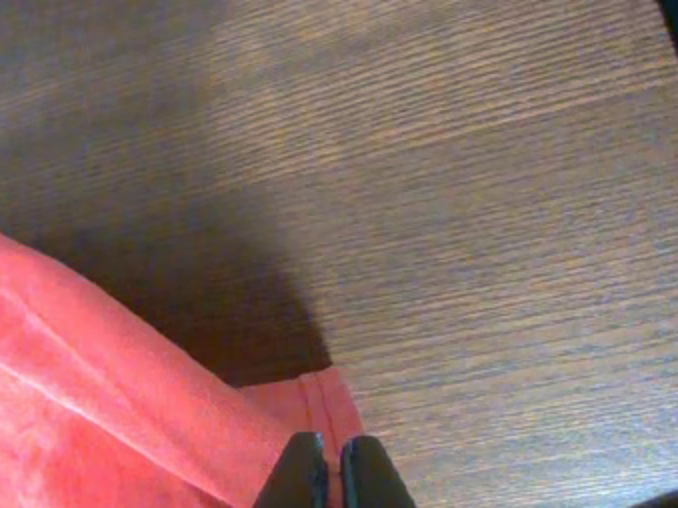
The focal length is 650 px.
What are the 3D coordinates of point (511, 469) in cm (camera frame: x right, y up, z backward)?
(6.4, -7.9, -24.3)

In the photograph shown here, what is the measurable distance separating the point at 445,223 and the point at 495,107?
48 millimetres

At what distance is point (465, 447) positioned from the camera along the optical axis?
24.6 cm

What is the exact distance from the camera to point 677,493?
0.234m

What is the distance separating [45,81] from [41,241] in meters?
0.069

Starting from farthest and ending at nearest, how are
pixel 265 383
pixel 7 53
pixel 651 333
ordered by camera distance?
pixel 7 53 > pixel 265 383 > pixel 651 333

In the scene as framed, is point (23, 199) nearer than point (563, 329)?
No

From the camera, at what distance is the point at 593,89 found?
24.1 cm

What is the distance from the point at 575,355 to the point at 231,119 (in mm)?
162

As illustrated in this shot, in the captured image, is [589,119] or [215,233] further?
[215,233]

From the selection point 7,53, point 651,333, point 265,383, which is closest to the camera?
point 651,333

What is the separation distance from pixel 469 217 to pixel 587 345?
0.208 ft

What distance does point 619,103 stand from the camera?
23.9cm

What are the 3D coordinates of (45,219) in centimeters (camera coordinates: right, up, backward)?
(-12.6, 1.5, -27.5)

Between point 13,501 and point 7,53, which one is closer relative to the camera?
point 13,501

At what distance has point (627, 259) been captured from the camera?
0.781ft

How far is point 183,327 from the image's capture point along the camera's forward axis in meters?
0.264

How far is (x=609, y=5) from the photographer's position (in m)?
0.240

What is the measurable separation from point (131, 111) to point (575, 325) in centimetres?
19.7

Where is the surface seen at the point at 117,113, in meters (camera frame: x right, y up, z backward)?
(-0.094, 0.060, -0.271)

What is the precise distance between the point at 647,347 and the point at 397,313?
9.1 cm

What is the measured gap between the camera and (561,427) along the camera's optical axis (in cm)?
24.1

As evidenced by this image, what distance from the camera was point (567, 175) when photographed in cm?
24.2
